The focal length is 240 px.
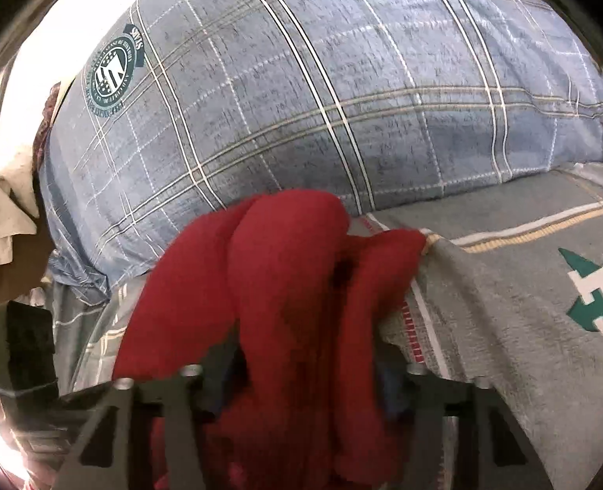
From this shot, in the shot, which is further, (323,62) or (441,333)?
(323,62)

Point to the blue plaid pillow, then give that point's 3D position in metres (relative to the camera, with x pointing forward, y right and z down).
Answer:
[336,110], at (0.180, 0.030, -0.115)

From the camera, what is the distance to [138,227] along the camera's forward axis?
30.4 cm

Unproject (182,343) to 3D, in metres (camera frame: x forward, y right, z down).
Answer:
(0.111, -0.065, 0.053)

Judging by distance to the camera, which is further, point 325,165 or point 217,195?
point 217,195

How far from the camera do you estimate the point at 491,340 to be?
3.50 inches

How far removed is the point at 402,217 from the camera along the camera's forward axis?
0.649 ft

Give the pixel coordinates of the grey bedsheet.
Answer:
(512, 306)

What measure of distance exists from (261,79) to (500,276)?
0.814 feet

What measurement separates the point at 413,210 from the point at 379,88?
112mm

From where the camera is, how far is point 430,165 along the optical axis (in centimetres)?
17.8

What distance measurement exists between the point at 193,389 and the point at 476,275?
0.531 feet

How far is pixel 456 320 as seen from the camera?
4.28 inches

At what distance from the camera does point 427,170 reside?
0.18 metres

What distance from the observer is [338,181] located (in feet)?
0.70

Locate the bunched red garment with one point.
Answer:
(289, 290)

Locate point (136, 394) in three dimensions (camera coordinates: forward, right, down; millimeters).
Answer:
(56, -58, 52)

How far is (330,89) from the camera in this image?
172 mm

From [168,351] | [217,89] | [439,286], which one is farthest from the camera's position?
[217,89]
